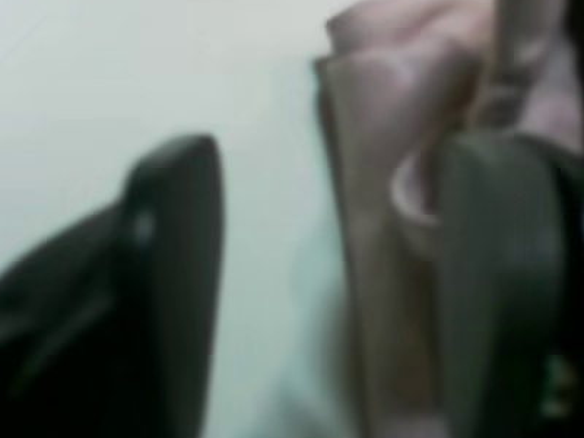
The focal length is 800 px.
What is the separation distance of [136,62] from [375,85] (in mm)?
50

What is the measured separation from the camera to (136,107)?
0.168m

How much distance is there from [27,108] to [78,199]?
0.065 feet

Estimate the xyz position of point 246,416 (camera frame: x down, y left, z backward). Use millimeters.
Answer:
(42, 10, -170)

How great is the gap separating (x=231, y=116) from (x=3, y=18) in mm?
49

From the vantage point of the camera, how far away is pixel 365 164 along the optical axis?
17.3 centimetres

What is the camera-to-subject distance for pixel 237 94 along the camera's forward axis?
17.8 centimetres

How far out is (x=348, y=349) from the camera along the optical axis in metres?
0.182

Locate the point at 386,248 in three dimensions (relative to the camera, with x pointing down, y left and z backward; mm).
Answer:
(7, -21, -172)

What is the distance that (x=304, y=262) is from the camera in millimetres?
181

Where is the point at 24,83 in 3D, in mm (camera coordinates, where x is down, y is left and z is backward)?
(-26, 52, -159)

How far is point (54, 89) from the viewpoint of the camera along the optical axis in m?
0.161

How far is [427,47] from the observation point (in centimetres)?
16.9

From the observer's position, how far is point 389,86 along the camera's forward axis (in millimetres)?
168

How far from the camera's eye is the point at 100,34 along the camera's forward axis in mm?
167
